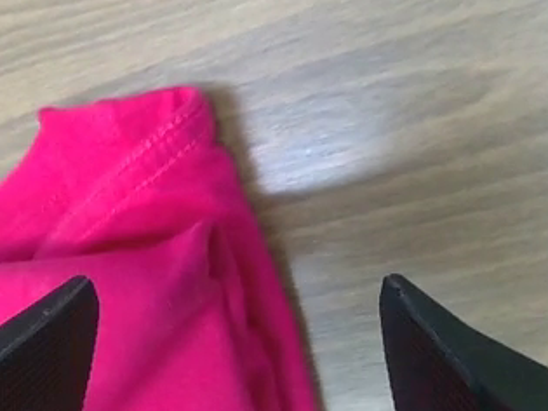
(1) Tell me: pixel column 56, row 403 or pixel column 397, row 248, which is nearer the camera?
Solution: Pixel column 56, row 403.
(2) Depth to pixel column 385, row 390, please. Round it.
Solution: About 8 in.
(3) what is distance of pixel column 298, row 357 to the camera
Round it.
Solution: About 8 in.
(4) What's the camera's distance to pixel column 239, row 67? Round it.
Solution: About 8 in.
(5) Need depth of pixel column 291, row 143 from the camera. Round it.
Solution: About 8 in.
